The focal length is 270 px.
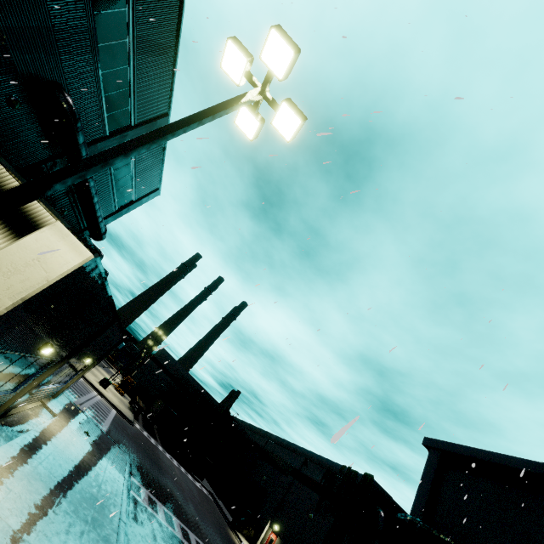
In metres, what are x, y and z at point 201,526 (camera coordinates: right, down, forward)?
(-5.43, 19.71, 21.06)

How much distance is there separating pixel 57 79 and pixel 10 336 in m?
10.4

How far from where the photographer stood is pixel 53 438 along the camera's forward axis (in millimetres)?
12047

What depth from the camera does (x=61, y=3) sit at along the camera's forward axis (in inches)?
350

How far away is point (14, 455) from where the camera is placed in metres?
8.80

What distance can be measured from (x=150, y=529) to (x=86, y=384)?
23.1 m

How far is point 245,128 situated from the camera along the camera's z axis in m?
7.26

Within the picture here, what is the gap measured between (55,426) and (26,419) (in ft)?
5.98

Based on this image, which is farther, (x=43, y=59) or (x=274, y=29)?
(x=43, y=59)

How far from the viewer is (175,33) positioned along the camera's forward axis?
12.9 meters

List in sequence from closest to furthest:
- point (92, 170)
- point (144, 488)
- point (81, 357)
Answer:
point (92, 170), point (81, 357), point (144, 488)

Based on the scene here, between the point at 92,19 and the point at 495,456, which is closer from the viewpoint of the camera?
the point at 92,19

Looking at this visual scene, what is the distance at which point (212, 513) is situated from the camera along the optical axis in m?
28.2

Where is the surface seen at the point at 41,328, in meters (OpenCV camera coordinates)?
(-5.87, 1.44, 6.91)

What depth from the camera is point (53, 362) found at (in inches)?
411

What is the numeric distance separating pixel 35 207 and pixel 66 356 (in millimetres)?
8171

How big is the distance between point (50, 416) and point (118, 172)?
14.9m

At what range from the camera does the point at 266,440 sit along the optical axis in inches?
1684

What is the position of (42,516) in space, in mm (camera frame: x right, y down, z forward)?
(-6360, 6759, 7523)

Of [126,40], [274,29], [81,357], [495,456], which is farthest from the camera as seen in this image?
[495,456]

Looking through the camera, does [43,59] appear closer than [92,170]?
No

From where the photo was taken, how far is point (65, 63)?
10383mm

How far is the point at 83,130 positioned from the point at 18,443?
12.6 m
